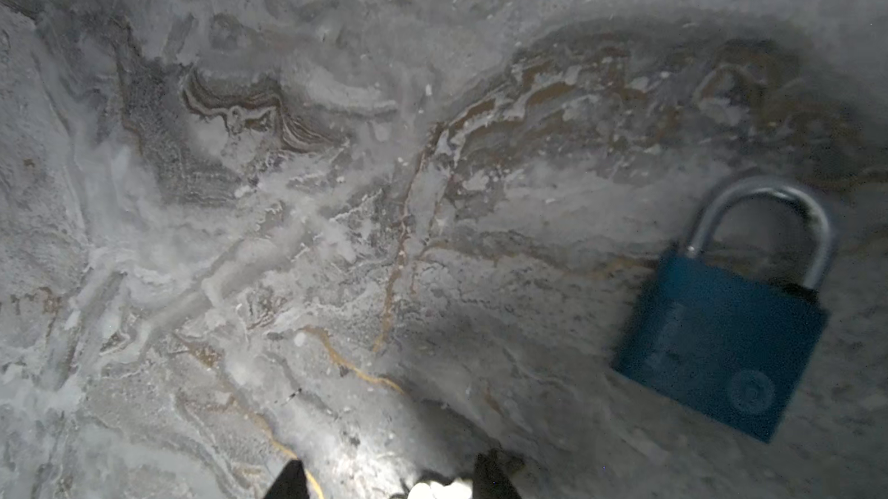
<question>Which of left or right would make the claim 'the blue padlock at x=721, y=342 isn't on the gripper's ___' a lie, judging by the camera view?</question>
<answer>right</answer>
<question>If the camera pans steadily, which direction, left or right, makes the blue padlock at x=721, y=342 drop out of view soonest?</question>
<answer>left</answer>
